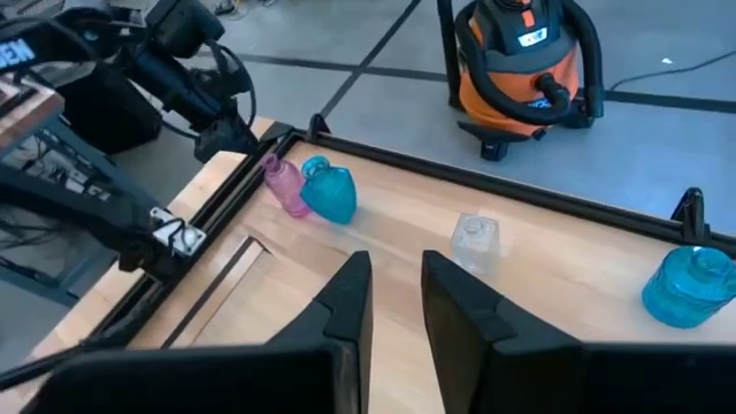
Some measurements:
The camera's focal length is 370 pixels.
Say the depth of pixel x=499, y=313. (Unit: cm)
about 6.7 centimetres
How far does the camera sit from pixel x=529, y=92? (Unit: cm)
about 147.3 centimetres
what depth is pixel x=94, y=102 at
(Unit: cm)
about 247.1 centimetres
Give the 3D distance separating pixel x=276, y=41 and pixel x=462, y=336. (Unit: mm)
about 3416 millimetres
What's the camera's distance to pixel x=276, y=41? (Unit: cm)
about 310.2 centimetres
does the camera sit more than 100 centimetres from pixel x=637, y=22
yes
